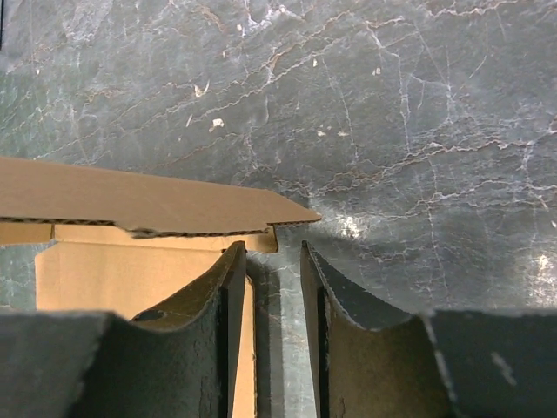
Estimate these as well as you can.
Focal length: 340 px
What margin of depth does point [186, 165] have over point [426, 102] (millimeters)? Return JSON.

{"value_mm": 72}

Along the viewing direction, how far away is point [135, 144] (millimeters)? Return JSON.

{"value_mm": 230}

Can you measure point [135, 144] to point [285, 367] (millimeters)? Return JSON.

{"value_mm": 170}

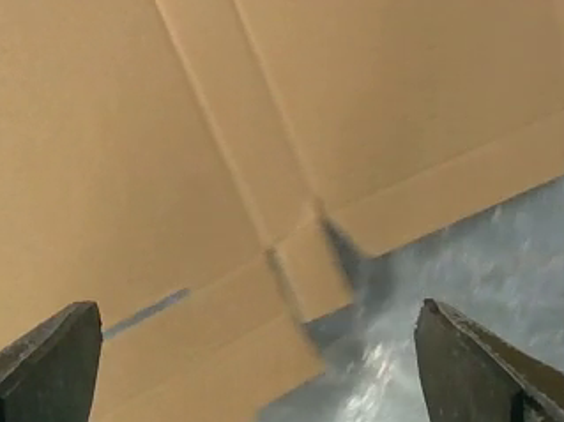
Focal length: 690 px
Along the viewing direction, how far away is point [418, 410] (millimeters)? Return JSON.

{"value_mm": 328}

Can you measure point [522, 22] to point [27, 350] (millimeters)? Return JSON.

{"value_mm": 266}

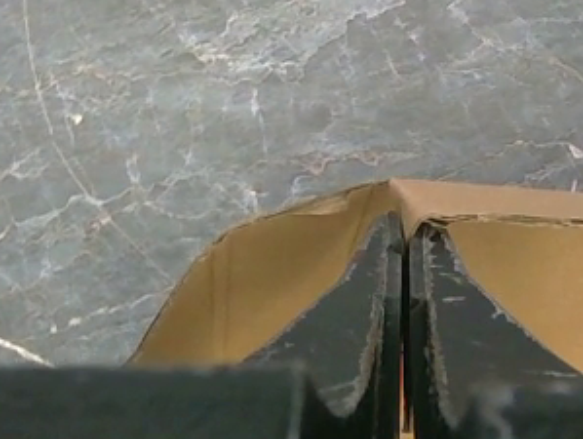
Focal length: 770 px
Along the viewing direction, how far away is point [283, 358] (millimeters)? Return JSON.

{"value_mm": 86}

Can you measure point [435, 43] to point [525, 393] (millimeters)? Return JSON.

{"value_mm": 320}

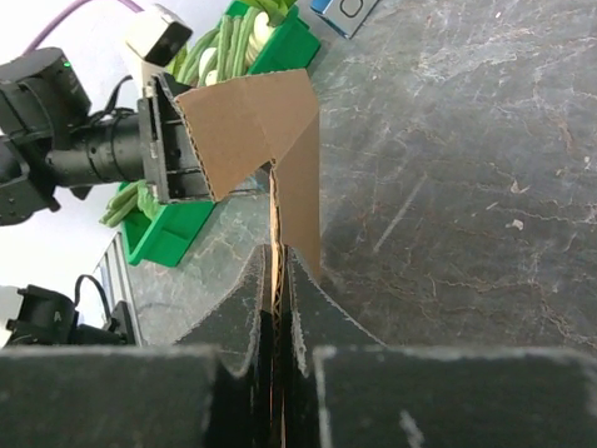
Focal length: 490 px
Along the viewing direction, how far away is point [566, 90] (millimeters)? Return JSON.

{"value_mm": 303}

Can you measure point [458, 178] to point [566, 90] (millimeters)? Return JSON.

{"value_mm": 85}

